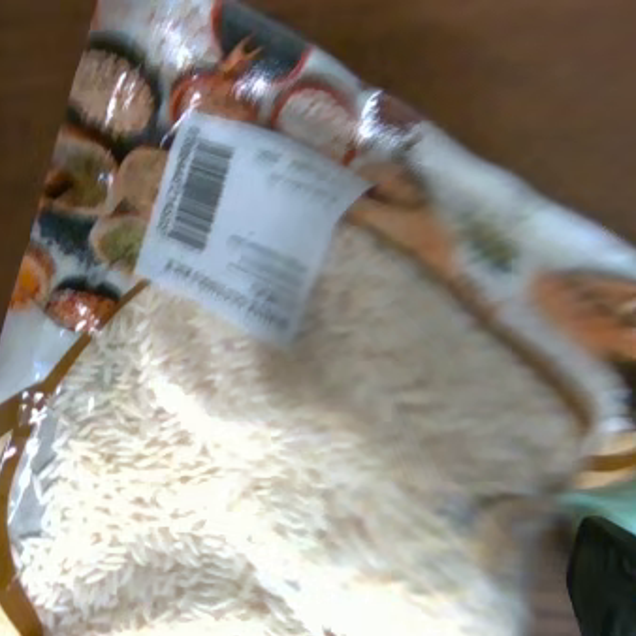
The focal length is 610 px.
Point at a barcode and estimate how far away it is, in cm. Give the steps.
Position in the image: (189, 232)
Edge pixels: (186, 243), (217, 144)
Apparent span = √((217 - 186)² + (243 - 144)²) = 104 px
True span ≈ 2.1 cm
Distance = focal length × true span / apparent span = 610 × 2.1 / 104 = 12.3 cm
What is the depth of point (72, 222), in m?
0.139
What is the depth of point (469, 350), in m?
0.107
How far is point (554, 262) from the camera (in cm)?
11.4
